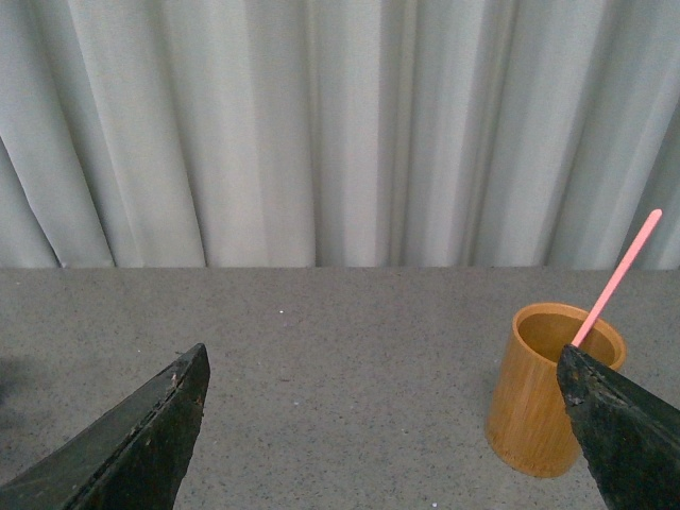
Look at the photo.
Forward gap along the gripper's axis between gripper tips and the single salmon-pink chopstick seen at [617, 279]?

20.4 centimeters.

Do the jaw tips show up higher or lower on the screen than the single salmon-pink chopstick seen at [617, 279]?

Lower.

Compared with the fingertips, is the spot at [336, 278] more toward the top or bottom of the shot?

Top.

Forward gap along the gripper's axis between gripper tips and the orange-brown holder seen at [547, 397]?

14.6 centimeters.

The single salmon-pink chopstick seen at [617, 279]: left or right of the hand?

Right.

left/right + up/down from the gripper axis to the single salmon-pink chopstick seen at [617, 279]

Right by 21.0 centimeters, down by 11.0 centimeters.

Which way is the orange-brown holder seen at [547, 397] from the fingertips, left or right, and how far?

Right by 14.7 centimeters.

